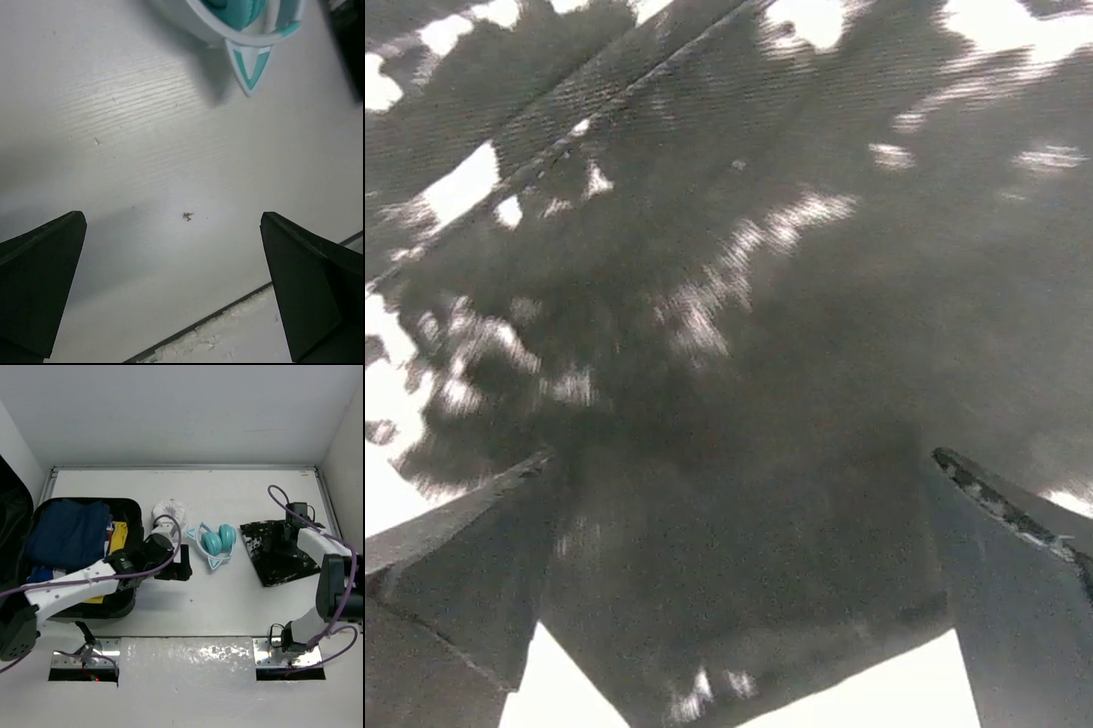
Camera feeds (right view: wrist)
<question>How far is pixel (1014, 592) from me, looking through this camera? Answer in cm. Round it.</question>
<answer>9 cm.</answer>
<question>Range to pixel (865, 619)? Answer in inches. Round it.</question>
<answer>The camera is 7 in from pixel (865, 619).</answer>
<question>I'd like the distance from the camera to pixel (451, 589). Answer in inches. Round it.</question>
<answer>Looks like 4 in.</answer>
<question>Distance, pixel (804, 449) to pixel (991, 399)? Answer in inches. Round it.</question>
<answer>Straight line: 2 in.</answer>
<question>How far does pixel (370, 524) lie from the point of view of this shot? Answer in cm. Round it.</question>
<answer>About 16 cm from the camera.</answer>
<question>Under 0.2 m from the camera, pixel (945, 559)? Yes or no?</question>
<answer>Yes.</answer>
